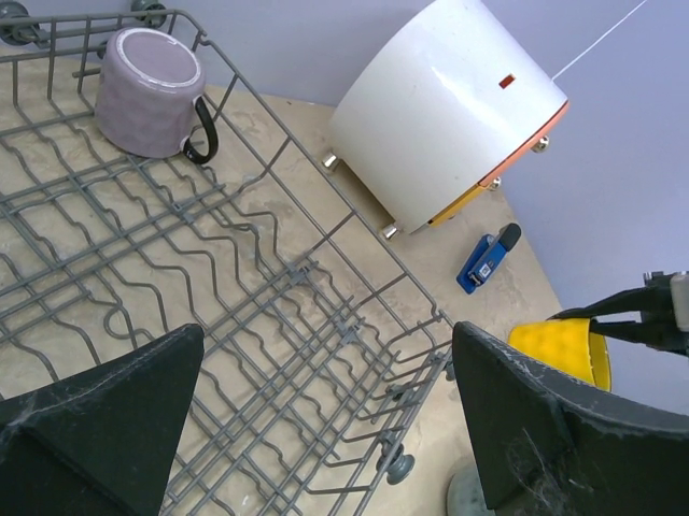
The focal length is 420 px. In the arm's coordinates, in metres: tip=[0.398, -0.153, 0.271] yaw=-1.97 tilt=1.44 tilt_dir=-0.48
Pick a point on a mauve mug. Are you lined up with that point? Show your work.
Mauve mug: at (149, 99)
Spot straight below the gripper: (167, 444)
Error right in the image ≈ -0.095 m
Error up in the image ≈ 0.255 m
Image right, in the arm's axes = (cos(yaw), sin(yaw)) = (cos(-1.97), sin(-1.97)) = (-0.389, -0.921)
Image up, in the arm's axes = (-sin(yaw), cos(yaw)) = (0.921, -0.389)
Move = error right * image right + error up * image up = -0.095 * (-0.389, -0.921) + 0.255 * (0.921, -0.389) = (0.272, -0.012) m
Target = tip + move = (0.398, -0.153) + (0.272, -0.012) = (0.670, -0.165) m
Distance to move = sqrt(0.272^2 + (-0.012)^2) = 0.272 m
Lined up (within 0.02 m)? 0.272 >= 0.02, so no
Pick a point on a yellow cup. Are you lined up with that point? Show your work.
Yellow cup: at (561, 343)
Spot straight below the gripper: (167, 444)
Error right in the image ≈ 0.324 m
Error up in the image ≈ 0.102 m
Image right, in the arm's axes = (cos(yaw), sin(yaw)) = (cos(-1.97), sin(-1.97)) = (-0.389, -0.921)
Image up, in the arm's axes = (-sin(yaw), cos(yaw)) = (0.921, -0.389)
Move = error right * image right + error up * image up = 0.324 * (-0.389, -0.921) + 0.102 * (0.921, -0.389) = (-0.032, -0.338) m
Target = tip + move = (0.398, -0.153) + (-0.032, -0.338) = (0.366, -0.491) m
Distance to move = sqrt((-0.032)^2 + (-0.338)^2) = 0.340 m
Lined up (within 0.02 m)? 0.340 >= 0.02, so no
